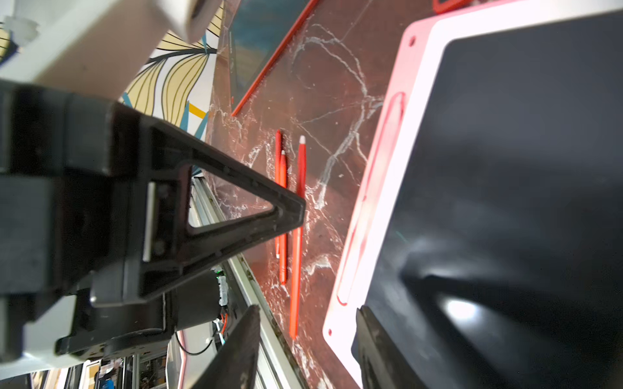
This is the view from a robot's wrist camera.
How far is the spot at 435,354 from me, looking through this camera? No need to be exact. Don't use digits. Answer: ten centimetres
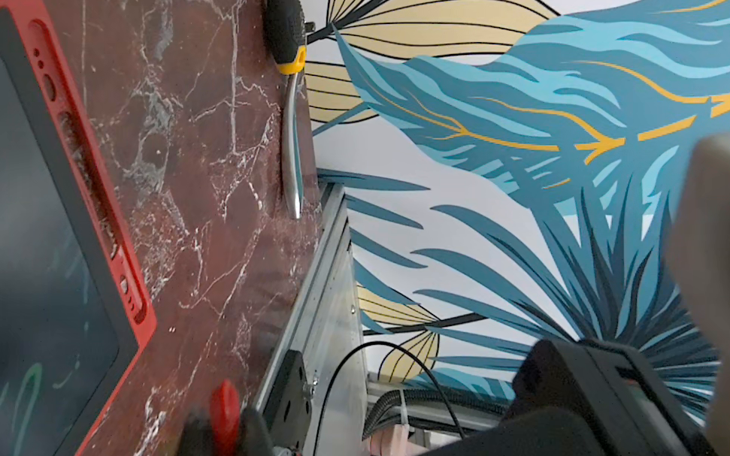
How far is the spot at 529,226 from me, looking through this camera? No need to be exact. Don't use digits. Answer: fifty-seven centimetres
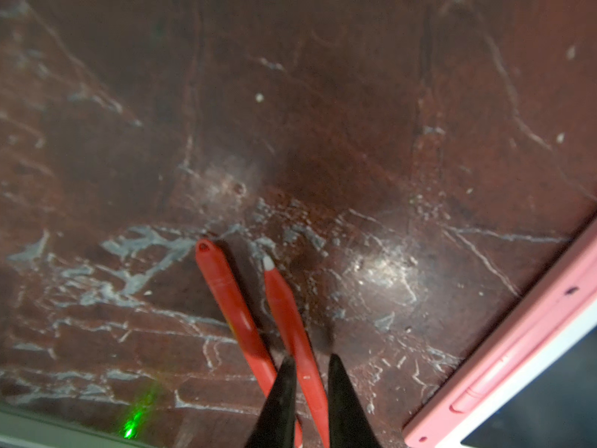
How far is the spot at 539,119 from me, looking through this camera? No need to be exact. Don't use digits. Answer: six centimetres
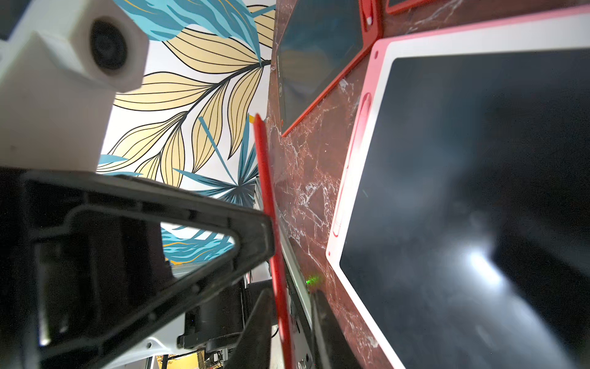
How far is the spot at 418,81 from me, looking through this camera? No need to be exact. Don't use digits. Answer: twelve centimetres
